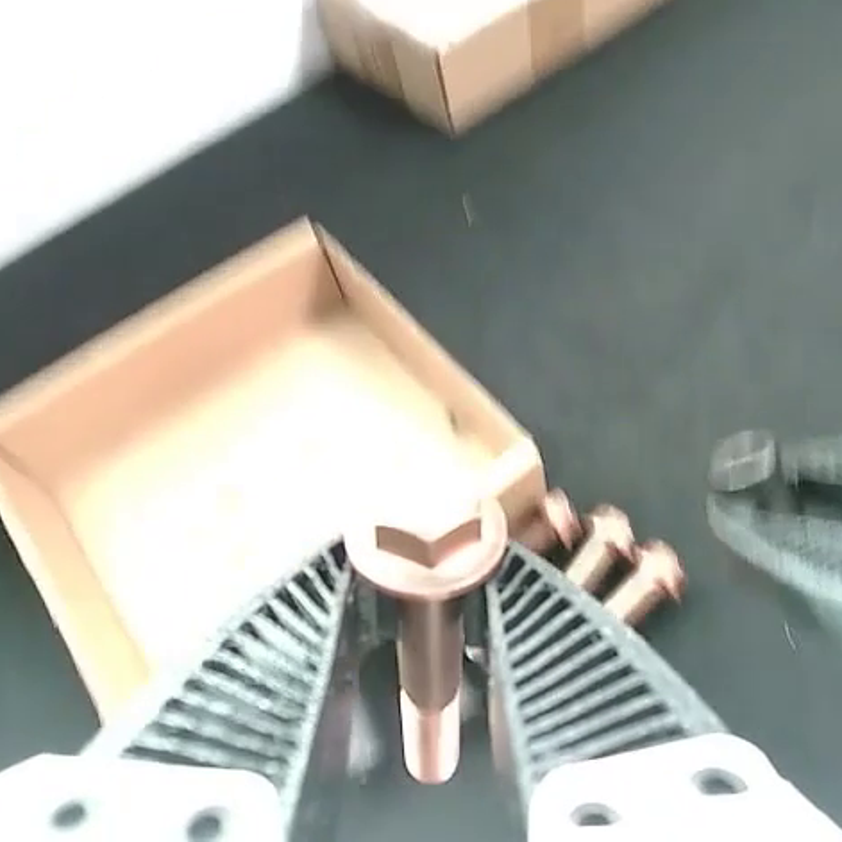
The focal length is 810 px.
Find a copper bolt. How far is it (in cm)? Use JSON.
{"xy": [551, 528], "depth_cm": 28.6}
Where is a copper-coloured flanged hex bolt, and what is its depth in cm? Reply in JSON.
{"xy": [655, 581], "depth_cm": 27.0}
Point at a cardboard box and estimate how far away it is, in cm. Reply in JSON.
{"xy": [183, 458], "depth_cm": 33.5}
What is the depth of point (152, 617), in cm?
29.6
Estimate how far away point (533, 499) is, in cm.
28.4
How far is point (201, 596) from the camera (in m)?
0.30
